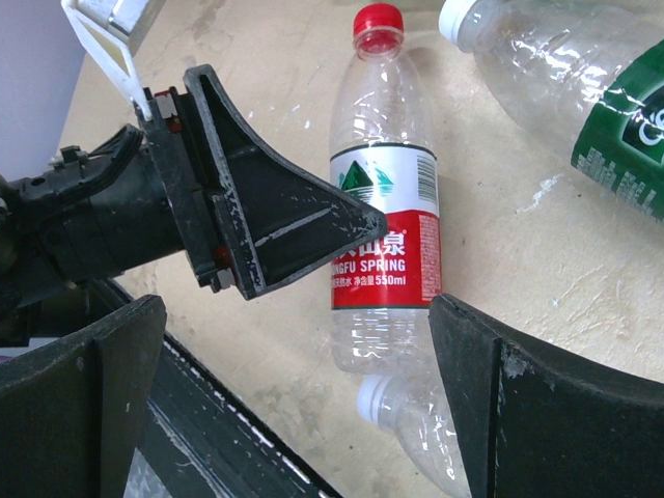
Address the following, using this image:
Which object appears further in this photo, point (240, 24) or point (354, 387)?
point (240, 24)

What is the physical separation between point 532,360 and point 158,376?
1.366ft

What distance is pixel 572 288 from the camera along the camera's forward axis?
0.24 meters

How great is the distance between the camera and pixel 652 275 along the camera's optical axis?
223mm

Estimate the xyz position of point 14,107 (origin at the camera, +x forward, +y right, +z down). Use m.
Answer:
(0.623, -0.468, -0.209)

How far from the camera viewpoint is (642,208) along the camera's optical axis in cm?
19.9

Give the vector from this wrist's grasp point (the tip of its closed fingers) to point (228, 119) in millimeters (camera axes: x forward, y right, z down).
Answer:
(36, -31, -72)

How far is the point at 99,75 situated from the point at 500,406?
679 mm

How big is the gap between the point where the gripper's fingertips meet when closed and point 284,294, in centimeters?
20.8

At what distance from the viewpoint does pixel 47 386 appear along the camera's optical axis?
78 mm

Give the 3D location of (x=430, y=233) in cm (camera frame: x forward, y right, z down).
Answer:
(25.2, 5.3, -0.8)

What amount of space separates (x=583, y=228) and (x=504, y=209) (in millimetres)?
42

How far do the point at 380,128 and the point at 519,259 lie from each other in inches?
4.24

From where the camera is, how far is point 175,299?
17.16 inches

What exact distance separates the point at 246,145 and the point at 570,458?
0.522 ft

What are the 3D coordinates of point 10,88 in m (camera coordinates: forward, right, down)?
(0.611, -0.464, -0.232)

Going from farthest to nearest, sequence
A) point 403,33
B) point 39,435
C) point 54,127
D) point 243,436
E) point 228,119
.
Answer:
point 54,127 > point 243,436 > point 403,33 > point 228,119 > point 39,435

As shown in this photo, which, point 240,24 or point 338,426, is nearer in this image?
point 338,426

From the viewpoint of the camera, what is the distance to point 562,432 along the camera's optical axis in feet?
0.25

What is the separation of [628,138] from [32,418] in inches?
8.54

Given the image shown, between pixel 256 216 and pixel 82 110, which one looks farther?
pixel 82 110

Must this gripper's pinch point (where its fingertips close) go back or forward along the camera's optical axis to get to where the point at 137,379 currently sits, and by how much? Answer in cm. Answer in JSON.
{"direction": "back", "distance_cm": 2.8}

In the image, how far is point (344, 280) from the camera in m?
0.25

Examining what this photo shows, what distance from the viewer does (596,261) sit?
0.24 m

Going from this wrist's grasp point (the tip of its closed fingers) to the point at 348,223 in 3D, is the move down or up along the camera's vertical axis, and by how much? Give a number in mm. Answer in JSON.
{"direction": "up", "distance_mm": 30}

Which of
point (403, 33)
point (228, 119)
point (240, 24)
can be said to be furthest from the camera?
point (240, 24)

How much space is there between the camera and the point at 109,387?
0.338 ft
